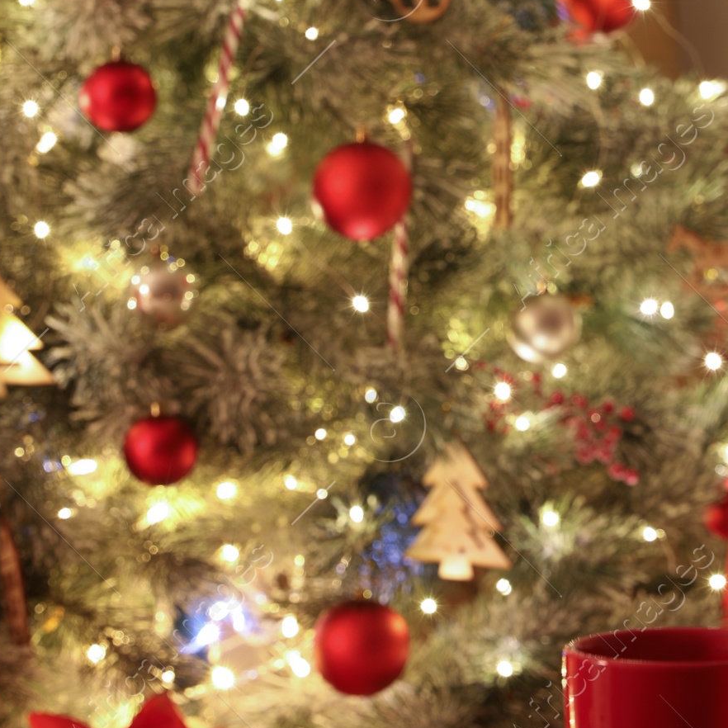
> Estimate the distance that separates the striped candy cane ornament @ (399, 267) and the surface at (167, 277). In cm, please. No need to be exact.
They're about 18 cm apart.
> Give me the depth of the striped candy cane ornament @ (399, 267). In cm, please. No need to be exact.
It's 210 cm away.
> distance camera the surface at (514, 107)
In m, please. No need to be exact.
About 2.19 m from the camera.
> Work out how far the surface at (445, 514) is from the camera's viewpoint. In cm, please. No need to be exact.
Somewhere near 206 cm.
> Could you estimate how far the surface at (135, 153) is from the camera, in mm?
Close to 2043 mm.
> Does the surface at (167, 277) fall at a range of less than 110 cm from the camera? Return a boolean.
false
